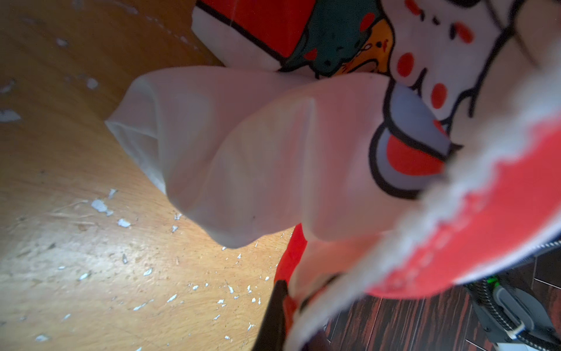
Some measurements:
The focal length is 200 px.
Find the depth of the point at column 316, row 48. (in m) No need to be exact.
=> 0.12 metres, roughly.
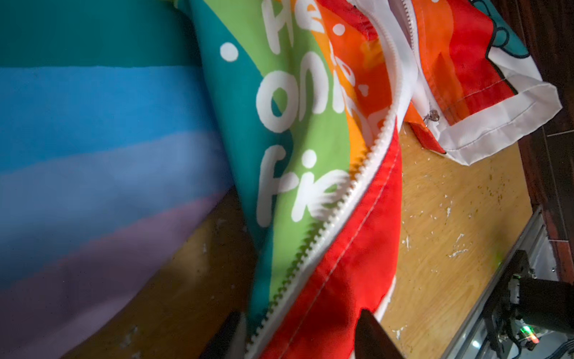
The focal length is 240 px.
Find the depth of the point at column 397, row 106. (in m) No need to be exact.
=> 0.14 metres, roughly.
